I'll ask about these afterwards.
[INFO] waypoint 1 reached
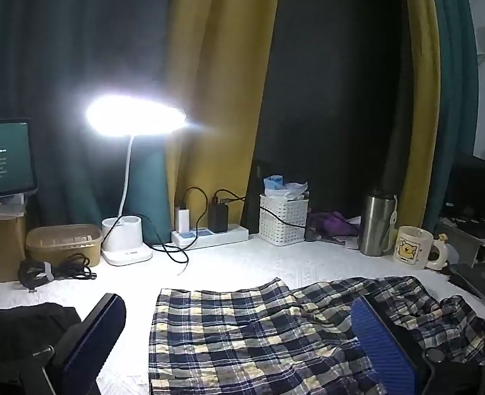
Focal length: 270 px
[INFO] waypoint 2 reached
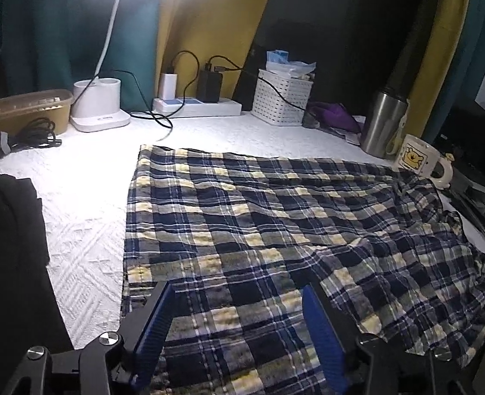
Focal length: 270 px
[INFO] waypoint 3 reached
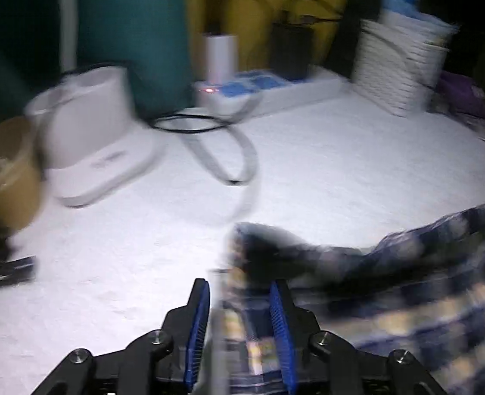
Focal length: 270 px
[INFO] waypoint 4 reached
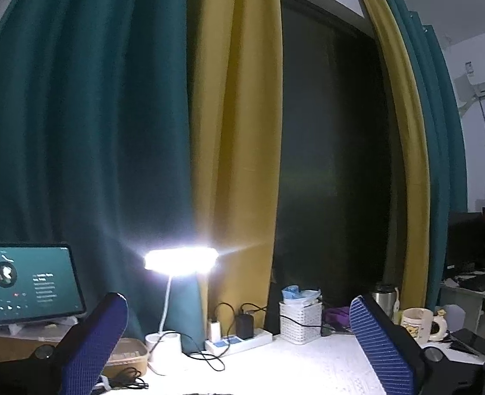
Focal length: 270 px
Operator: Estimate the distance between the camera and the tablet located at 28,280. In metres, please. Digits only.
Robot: 0.391
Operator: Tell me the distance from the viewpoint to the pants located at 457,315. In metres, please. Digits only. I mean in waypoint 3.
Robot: 0.119
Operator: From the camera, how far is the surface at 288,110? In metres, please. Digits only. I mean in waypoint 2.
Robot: 0.567
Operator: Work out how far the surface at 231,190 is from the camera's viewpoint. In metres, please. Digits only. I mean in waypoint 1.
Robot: 0.675
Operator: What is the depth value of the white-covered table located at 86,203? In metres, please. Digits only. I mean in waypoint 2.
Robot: 0.233
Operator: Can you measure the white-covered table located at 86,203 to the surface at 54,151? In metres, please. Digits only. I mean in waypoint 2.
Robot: 0.147
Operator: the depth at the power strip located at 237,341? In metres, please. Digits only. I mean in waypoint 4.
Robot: 0.649
